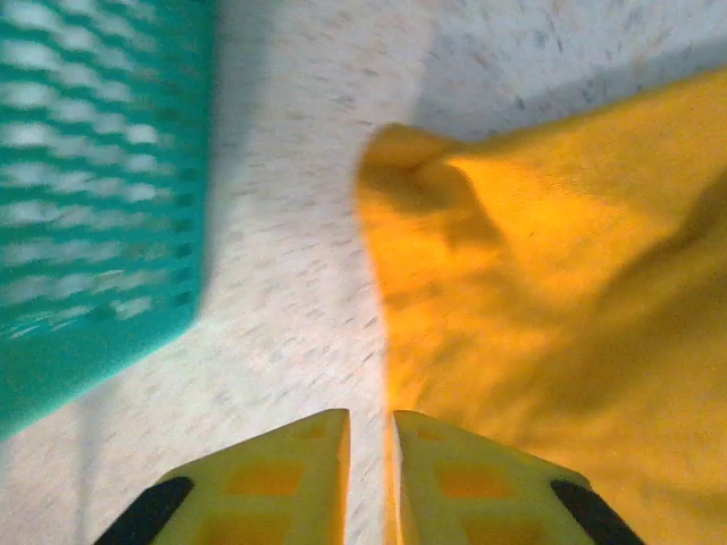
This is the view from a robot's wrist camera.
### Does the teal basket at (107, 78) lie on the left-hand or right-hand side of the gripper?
left

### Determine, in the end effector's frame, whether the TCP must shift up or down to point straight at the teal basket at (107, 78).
up

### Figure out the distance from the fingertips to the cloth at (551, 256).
about 8.2 centimeters

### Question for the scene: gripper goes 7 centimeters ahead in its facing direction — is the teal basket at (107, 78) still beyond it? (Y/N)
Y

